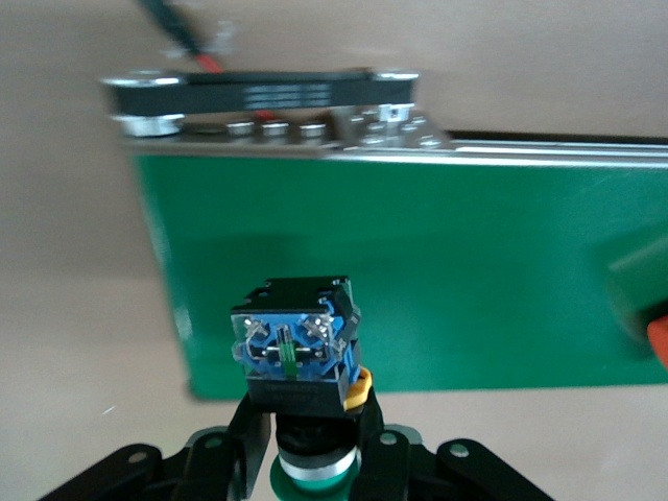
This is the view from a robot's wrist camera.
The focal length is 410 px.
true distance the green-capped button at pixel (297, 350) to the belt at pixel (418, 271) ... 9 cm
distance camera to the belt at pixel (418, 271) ... 20 cm
the spot at pixel (168, 54) z distance from camera ... 20 cm
camera range to the green-capped button at pixel (297, 350) ... 12 cm
front-most of the spot at pixel (297, 79), the spot at pixel (601, 106) ... the spot at pixel (297, 79)
the spot at pixel (104, 74) to the spot at pixel (50, 410) dist ... 29 cm
far object the spot at pixel (50, 410) vs the spot at pixel (415, 476) ... the spot at pixel (50, 410)
Distance (the spot at pixel (601, 106), the spot at pixel (168, 54)) ... 24 cm
